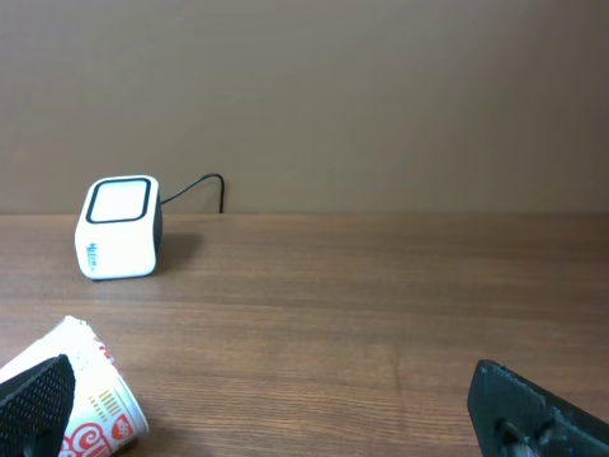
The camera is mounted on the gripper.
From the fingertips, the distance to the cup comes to 19.2 cm.
